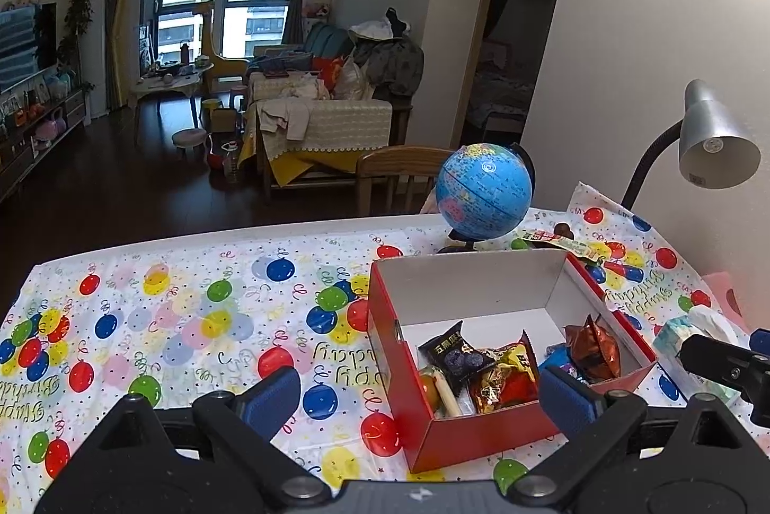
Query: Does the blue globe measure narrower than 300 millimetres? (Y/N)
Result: Y
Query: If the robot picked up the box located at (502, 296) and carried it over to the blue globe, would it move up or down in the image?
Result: up
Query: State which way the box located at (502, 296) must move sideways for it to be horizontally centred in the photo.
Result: left
